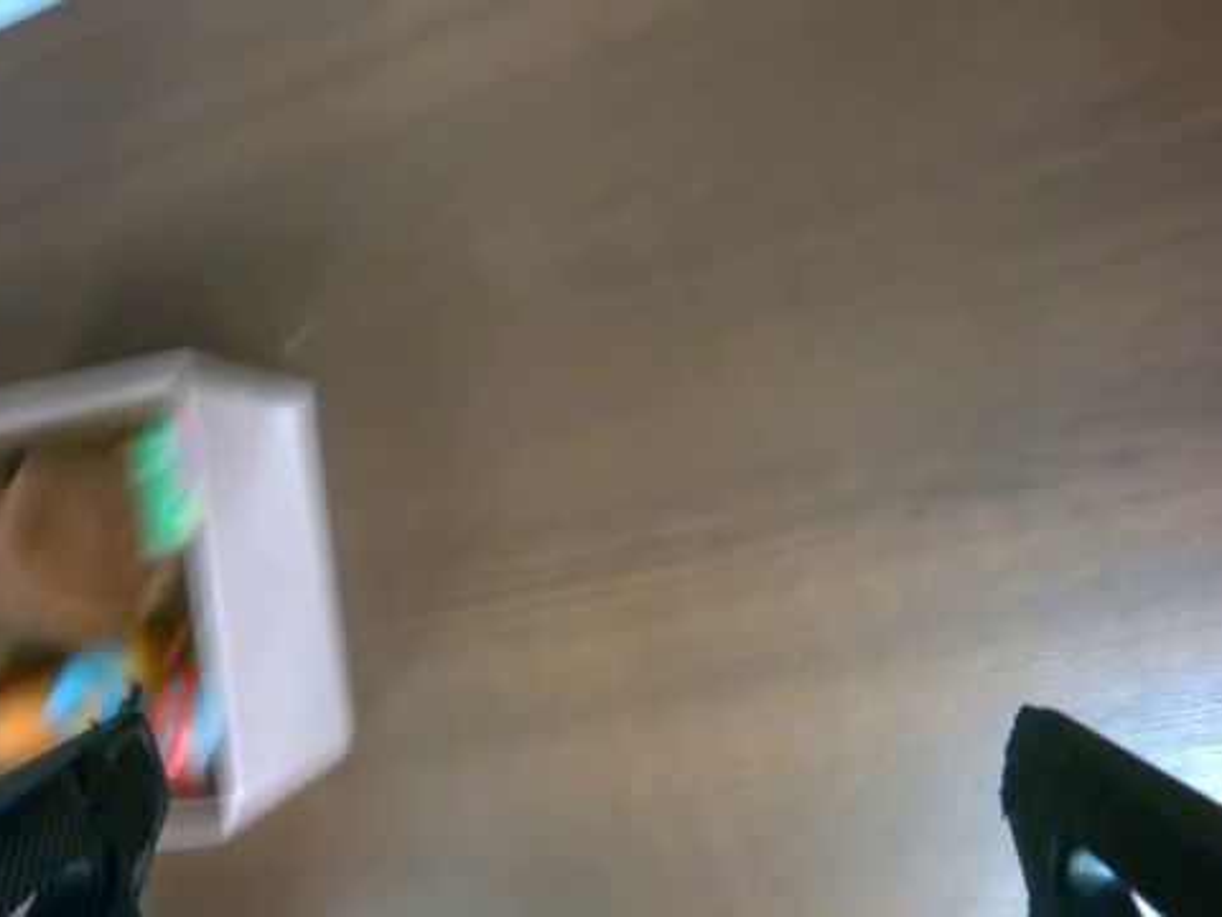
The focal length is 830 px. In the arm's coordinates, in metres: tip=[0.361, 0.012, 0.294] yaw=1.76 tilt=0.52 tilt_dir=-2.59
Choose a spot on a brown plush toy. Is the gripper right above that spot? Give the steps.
Brown plush toy: pixel (75, 587)
Going straight down, the gripper lands at: (690, 563)
Error right in the picture ≈ -0.272 m
Error up in the picture ≈ -0.012 m
Picture right, in the arm's axes = (cos(yaw), sin(yaw)) = (cos(1.76), sin(1.76)) = (-0.188, 0.982)
Picture up, in the arm's axes = (-sin(yaw), cos(yaw)) = (-0.982, -0.188)
Move = error right * picture right + error up * picture up = -0.272 * (-0.188, 0.982) + (-0.012) * (-0.982, -0.188) = (0.063, -0.265) m
New position = tip + move = (0.361, 0.012) + (0.063, -0.265) = (0.424, -0.253) m
Length of the move = sqrt(0.063^2 + (-0.265)^2) = 0.272 m
Lined up (within 0.02 m)? 0.272 >= 0.02, so no
